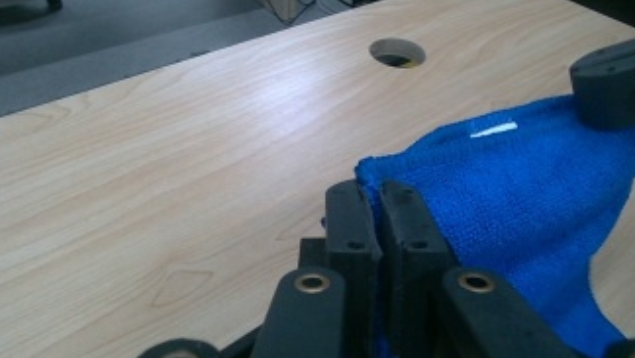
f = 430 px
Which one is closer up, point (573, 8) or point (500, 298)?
point (500, 298)
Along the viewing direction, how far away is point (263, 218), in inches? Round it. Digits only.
9
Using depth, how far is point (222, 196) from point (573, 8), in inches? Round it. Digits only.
17
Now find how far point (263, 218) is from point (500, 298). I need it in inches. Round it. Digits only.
7
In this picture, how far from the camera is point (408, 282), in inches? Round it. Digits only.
3
